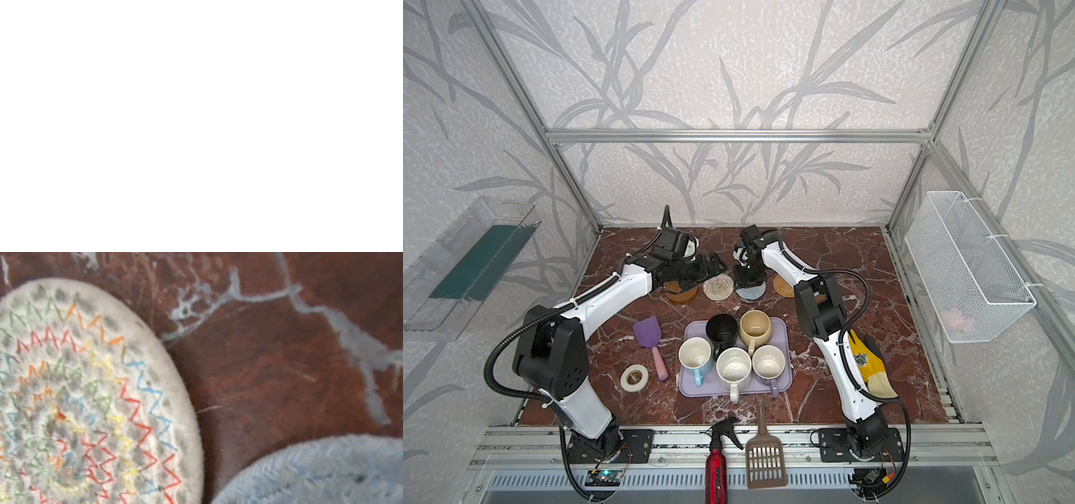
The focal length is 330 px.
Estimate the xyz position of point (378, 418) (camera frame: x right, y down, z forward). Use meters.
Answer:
(0.043, 0.010, 0.080)

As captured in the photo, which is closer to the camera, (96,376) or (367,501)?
(367,501)

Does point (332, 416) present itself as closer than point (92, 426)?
Yes

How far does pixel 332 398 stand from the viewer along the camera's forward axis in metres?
0.08

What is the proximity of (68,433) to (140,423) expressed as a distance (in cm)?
2.9

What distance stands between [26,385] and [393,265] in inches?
4.54

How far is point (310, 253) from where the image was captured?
8.5 centimetres

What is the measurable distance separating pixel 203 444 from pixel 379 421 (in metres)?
0.05

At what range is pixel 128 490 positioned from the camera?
0.10 m

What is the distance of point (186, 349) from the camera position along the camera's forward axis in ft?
0.33

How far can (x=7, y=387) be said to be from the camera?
0.406 ft

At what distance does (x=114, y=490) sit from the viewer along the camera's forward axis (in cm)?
10.7

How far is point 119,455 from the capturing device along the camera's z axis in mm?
106

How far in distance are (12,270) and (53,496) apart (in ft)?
0.25

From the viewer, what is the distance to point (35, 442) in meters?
0.12

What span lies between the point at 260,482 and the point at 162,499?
3.2cm

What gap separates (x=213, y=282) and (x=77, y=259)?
0.05m

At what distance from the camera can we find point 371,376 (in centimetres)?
8.0

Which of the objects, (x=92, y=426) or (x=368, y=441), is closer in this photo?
(x=368, y=441)

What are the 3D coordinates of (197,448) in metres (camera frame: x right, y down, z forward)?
(-0.001, 0.020, 0.094)

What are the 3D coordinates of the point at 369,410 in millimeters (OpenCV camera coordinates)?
(41, 8, 81)
